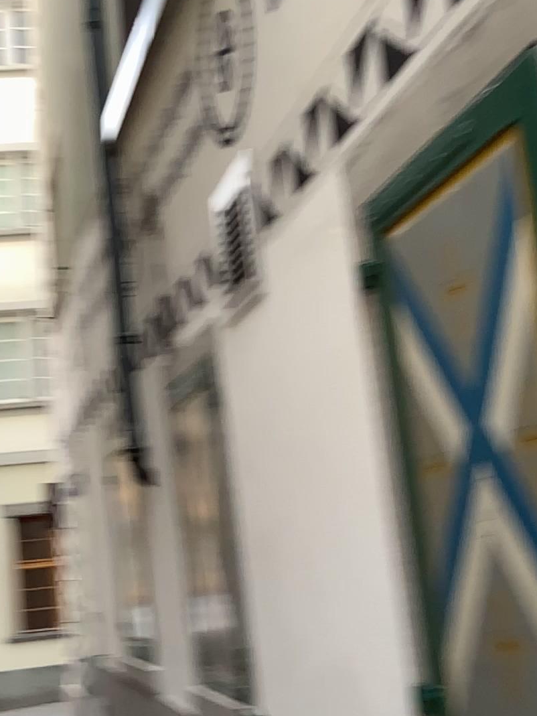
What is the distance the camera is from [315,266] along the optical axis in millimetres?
3339

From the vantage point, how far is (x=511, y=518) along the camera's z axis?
88.8 inches

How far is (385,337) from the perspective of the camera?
2860 mm

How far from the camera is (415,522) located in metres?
2.82

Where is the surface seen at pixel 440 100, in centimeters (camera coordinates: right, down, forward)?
(39, -59, 246)

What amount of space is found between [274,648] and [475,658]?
1791 millimetres

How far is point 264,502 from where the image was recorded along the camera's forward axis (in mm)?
4143

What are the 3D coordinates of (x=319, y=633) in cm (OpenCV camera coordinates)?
(17, 93, 359)

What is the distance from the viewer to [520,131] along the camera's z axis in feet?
6.95

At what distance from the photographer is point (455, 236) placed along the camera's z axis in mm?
2435

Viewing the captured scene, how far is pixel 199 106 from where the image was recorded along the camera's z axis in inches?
184

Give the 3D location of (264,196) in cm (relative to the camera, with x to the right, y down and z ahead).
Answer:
(-1, -58, 387)

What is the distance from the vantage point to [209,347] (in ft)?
15.9
